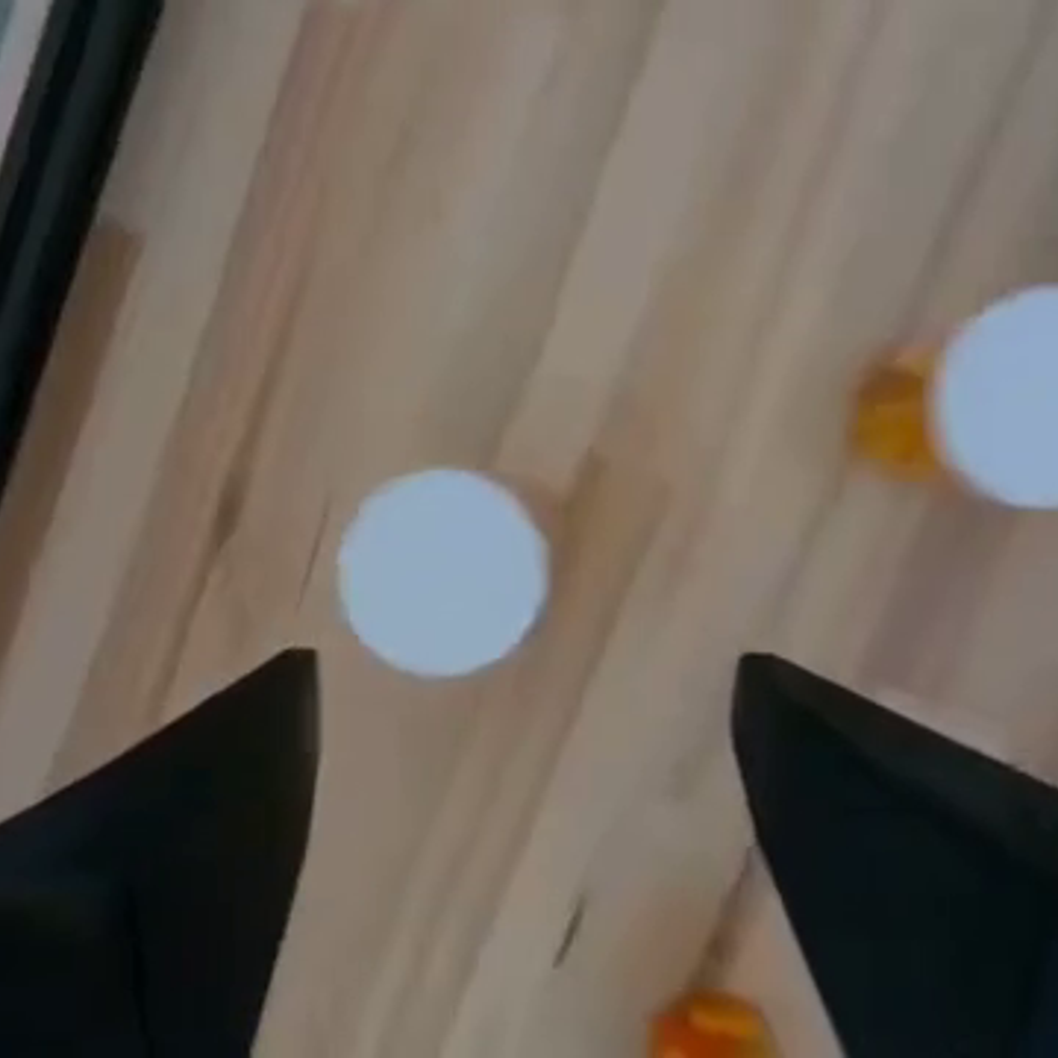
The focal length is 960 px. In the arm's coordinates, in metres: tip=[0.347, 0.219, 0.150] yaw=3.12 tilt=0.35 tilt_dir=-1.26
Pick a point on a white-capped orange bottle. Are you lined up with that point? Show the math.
White-capped orange bottle: at (439, 574)
Where the gripper would land: (564, 592)
Error right in the picture ≈ -0.025 m
Error up in the picture ≈ 0.008 m
Picture right, in the arm's axes = (cos(yaw), sin(yaw)) = (cos(3.12), sin(3.12)) = (-1.000, 0.022)
Picture up, in the arm's axes = (-sin(yaw), cos(yaw)) = (-0.022, -1.000)
Move = error right × picture right + error up × picture up = -0.025 × (-1.000, 0.022) + 0.008 × (-0.022, -1.000) = (0.025, -0.009) m
Goal = tip + move = (0.347, 0.219) + (0.025, -0.009) = (0.372, 0.210) m
Length of the move = √(0.025² + (-0.009)²) = 0.027 m
Lined up (within 0.02 m)? 0.027 ≥ 0.02, so no
